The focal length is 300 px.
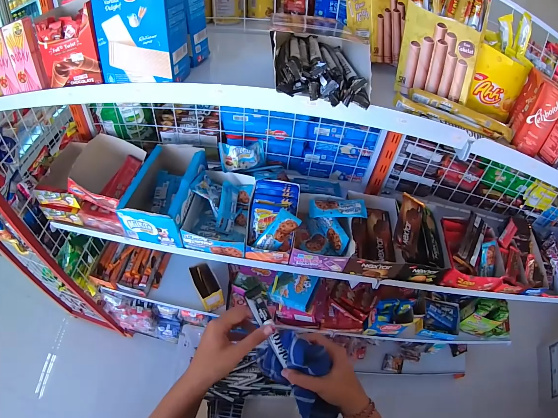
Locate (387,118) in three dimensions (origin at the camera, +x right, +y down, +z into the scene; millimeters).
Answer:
(138, -113, 349)

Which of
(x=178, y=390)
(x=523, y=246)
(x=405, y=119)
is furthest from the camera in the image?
(x=523, y=246)

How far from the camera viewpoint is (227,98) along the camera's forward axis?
13.84 inches

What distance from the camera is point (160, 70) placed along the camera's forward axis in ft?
1.082

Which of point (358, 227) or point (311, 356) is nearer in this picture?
point (311, 356)

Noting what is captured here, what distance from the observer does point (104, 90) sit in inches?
13.97

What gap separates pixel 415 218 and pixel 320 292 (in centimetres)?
40.5

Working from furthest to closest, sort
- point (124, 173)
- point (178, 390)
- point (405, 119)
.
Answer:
point (124, 173), point (405, 119), point (178, 390)

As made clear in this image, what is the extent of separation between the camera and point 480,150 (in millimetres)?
355

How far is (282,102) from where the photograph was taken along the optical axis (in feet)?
1.169

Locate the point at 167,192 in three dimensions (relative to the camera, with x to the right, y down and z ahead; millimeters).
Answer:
(-278, -43, 714)

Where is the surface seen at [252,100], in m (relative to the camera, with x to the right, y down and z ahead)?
(-0.031, -0.134, 0.353)

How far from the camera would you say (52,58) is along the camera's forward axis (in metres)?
0.303

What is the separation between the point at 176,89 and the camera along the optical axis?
351 millimetres

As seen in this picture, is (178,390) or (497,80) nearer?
(178,390)

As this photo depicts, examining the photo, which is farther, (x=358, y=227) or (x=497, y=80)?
(x=358, y=227)

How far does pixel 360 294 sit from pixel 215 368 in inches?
29.34

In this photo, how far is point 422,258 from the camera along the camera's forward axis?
24.21 inches

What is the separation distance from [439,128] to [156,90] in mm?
377

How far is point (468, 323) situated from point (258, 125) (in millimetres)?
993

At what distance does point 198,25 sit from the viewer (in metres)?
0.369

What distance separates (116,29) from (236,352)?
422 millimetres

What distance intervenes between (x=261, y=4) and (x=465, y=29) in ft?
1.562
